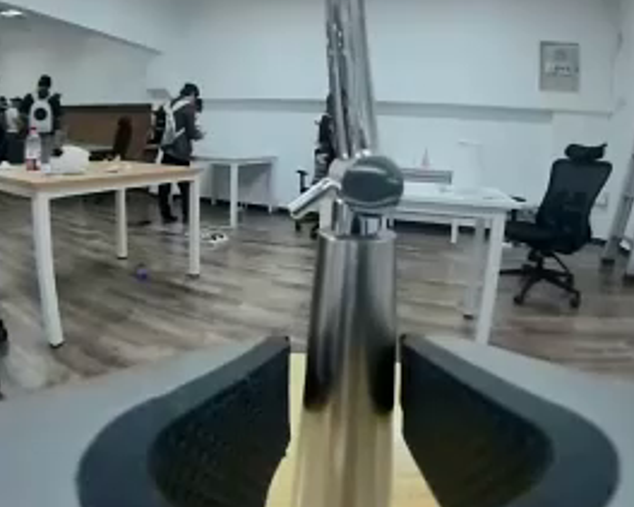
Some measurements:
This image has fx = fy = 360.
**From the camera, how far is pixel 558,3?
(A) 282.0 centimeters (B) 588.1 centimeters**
A

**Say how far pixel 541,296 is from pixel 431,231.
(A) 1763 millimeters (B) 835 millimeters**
A

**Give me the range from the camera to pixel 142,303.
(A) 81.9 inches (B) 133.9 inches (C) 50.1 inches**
A

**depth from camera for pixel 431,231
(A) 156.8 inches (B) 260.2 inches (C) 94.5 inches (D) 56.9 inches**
A

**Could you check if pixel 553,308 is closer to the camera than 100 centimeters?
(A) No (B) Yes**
A

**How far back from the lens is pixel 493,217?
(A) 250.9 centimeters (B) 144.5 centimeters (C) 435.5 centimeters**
B

